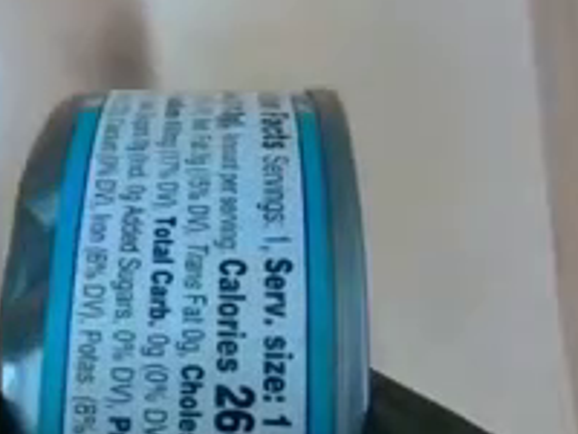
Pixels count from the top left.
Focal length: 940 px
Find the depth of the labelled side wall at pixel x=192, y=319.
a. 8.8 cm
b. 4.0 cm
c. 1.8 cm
a. 8.8 cm
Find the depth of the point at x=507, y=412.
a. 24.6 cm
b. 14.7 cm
a. 24.6 cm
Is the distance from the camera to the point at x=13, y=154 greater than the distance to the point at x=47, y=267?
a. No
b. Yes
b. Yes
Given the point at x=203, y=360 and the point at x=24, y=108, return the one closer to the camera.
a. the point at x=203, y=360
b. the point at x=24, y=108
a. the point at x=203, y=360
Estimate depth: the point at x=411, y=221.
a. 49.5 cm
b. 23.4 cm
b. 23.4 cm
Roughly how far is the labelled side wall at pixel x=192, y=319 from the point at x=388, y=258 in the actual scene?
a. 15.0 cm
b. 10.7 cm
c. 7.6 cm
a. 15.0 cm
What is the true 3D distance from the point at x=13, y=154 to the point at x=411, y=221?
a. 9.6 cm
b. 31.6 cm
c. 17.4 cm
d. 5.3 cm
a. 9.6 cm
